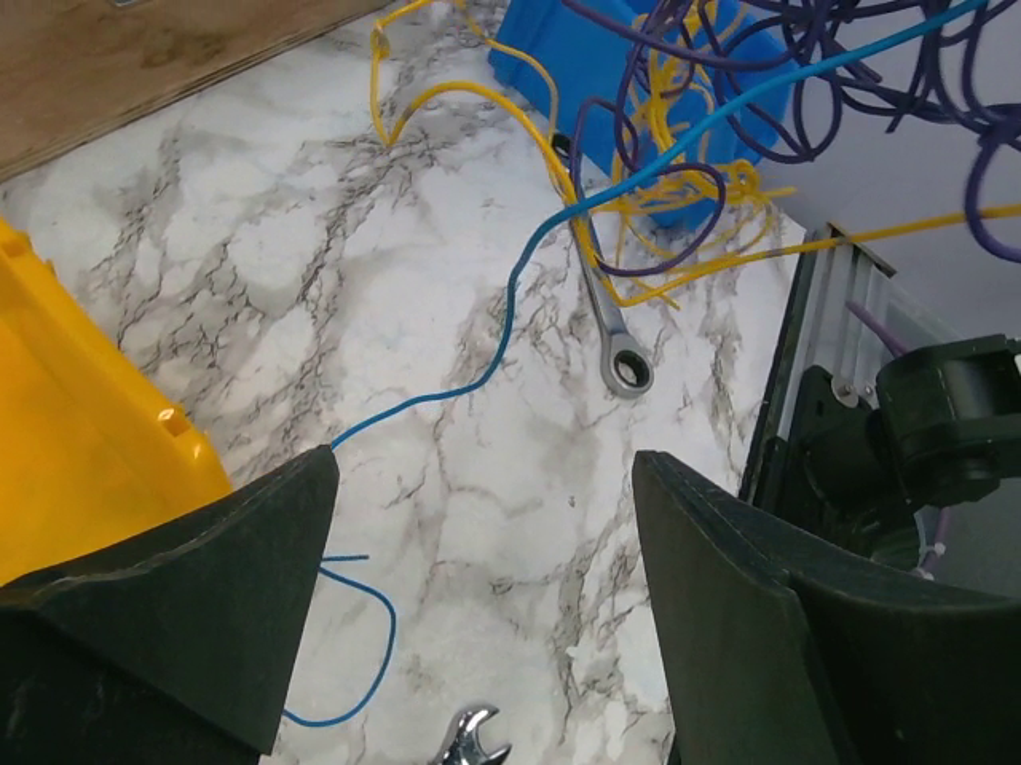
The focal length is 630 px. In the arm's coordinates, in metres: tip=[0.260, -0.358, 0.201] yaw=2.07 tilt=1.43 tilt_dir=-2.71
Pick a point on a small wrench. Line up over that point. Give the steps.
Small wrench: at (458, 740)
Where the gripper would land: (345, 612)
Gap right in the picture ≈ 0.058 m
Gap up in the picture ≈ -0.052 m
Picture right, in the arm's axes = (cos(yaw), sin(yaw)) = (cos(2.07), sin(2.07)) = (-0.479, 0.878)
Picture up, in the arm's axes = (-sin(yaw), cos(yaw)) = (-0.878, -0.479)
Move = gap right × picture right + gap up × picture up = 0.058 × (-0.479, 0.878) + (-0.052) × (-0.878, -0.479) = (0.018, 0.076) m
Target = tip + move = (0.260, -0.358) + (0.018, 0.076) = (0.278, -0.282) m
Distance to move = √(0.018² + 0.076²) = 0.078 m
Lined up before the move (within 0.02 m)? 0.078 ≥ 0.02, so no
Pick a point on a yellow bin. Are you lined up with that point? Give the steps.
Yellow bin: at (104, 461)
Where the gripper would land: (345, 612)
Gap right in the picture ≈ -0.114 m
Gap up in the picture ≈ 0.054 m
Picture right, in the arm's axes = (cos(yaw), sin(yaw)) = (cos(2.07), sin(2.07)) = (-0.479, 0.878)
Picture up, in the arm's axes = (-sin(yaw), cos(yaw)) = (-0.878, -0.479)
Move = gap right × picture right + gap up × picture up = -0.114 × (-0.479, 0.878) + 0.054 × (-0.878, -0.479) = (0.007, -0.126) m
Target = tip + move = (0.260, -0.358) + (0.007, -0.126) = (0.267, -0.484) m
Distance to move = √(0.007² + (-0.126)²) = 0.126 m
Lined up (within 0.02 m)? 0.126 ≥ 0.02, so no
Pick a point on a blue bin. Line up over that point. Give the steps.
Blue bin: at (583, 54)
Where the gripper would land: (345, 612)
Gap right in the picture ≈ 0.109 m
Gap up in the picture ≈ 0.394 m
Picture right, in the arm's axes = (cos(yaw), sin(yaw)) = (cos(2.07), sin(2.07)) = (-0.479, 0.878)
Picture up, in the arm's axes = (-sin(yaw), cos(yaw)) = (-0.878, -0.479)
Move = gap right × picture right + gap up × picture up = 0.109 × (-0.479, 0.878) + 0.394 × (-0.878, -0.479) = (-0.398, -0.093) m
Target = tip + move = (0.260, -0.358) + (-0.398, -0.093) = (-0.138, -0.451) m
Distance to move = √((-0.398)² + (-0.093)²) = 0.409 m
Lined up before the move (within 0.02 m)? 0.409 ≥ 0.02, so no
